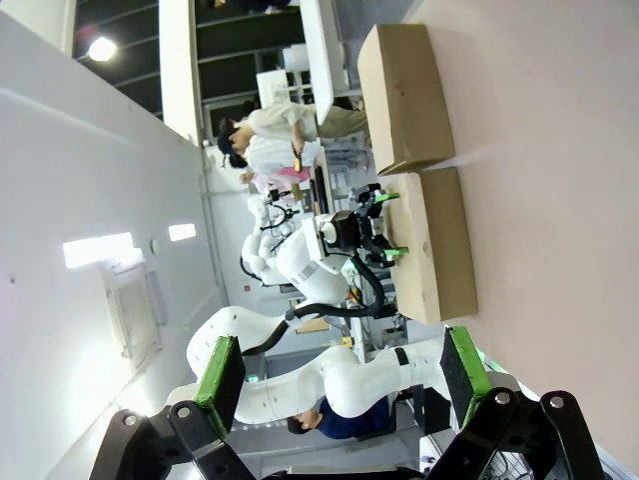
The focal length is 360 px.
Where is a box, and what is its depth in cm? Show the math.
Location: (433, 277)
Edge pixels: (418, 173), (440, 321)
Apparent size = √((440 - 418)² + (321 - 173)²) = 150 px
Physical size ≈ 24.1 cm
Depth = focal length · physical size / apparent size = 360 · 24.1 / 150 = 57.8 cm
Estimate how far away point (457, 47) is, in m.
0.46
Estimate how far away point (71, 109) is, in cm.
198.1
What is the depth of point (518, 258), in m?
0.42
